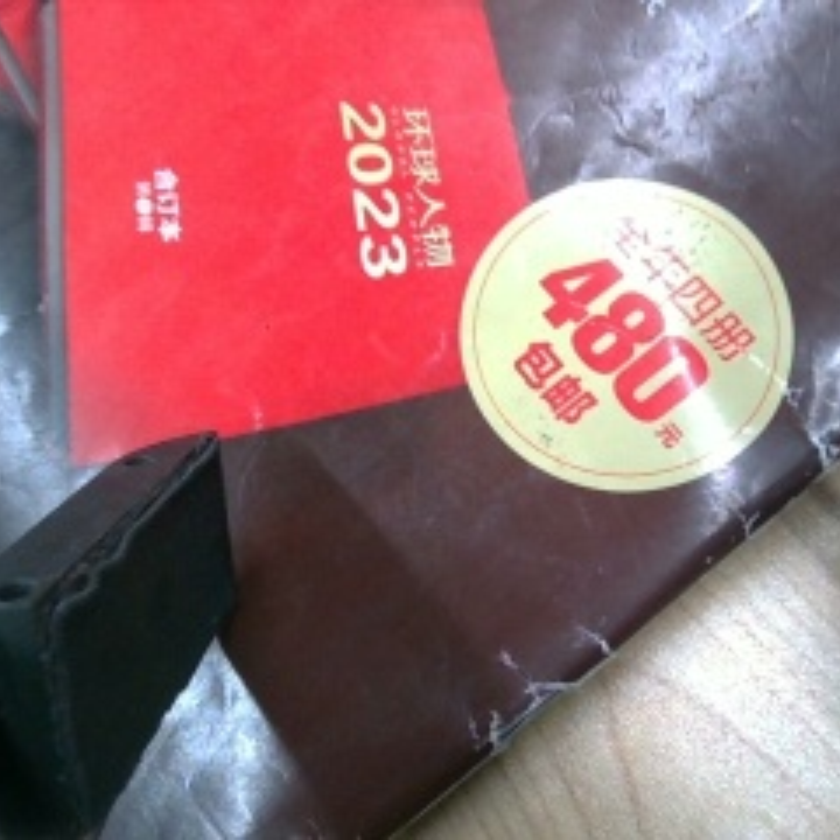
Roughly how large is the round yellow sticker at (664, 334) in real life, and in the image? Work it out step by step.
True span ≈ 3.9 cm
Edges: (460, 334), (792, 334)
Span in the image = 792 - 460 = 332 px
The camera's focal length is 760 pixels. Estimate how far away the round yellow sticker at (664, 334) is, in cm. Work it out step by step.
Depth = focal length · true span / span in the image = 760 · 3.9 / 332 = 8.9 cm
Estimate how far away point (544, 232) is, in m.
0.10
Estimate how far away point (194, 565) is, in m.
0.08
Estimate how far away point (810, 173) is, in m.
0.09
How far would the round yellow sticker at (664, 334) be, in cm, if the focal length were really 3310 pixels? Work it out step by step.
Depth = focal length · true span / span in the image = 3310 · 3.9 / 332 = 38.9 cm
